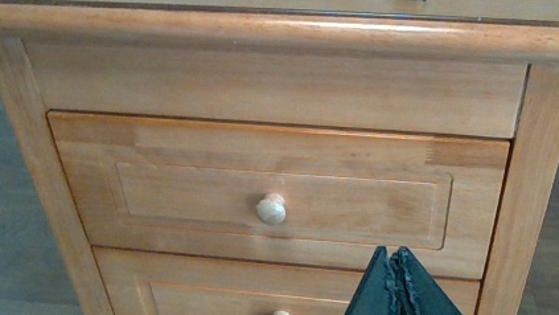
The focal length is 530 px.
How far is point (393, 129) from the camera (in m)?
0.400
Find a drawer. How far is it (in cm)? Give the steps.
Location: (179, 187)
Opposite edges: (67, 175), (495, 211)
Apparent size = √((495 - 67)² + (211 - 175)²) = 430 px
Real size ≈ 37.0 cm
Depth = focal length · real size / apparent size = 530 · 37.0 / 430 = 45.6 cm
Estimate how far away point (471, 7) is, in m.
0.365
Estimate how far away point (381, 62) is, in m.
0.372
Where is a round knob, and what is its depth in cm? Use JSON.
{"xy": [272, 207], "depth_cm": 43.0}
